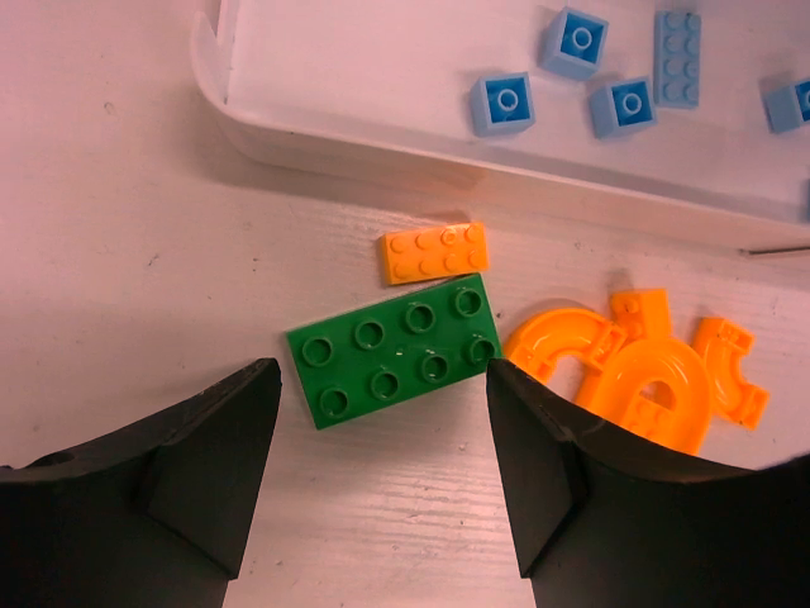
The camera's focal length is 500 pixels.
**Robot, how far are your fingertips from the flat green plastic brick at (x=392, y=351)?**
0.4 cm.

